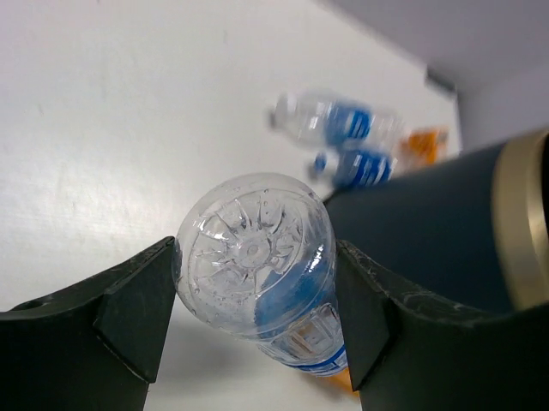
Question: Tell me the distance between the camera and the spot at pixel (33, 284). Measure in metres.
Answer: 0.31

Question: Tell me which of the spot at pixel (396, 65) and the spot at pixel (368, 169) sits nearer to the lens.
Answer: spot at pixel (368, 169)

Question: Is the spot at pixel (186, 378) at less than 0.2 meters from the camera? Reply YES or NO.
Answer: NO.

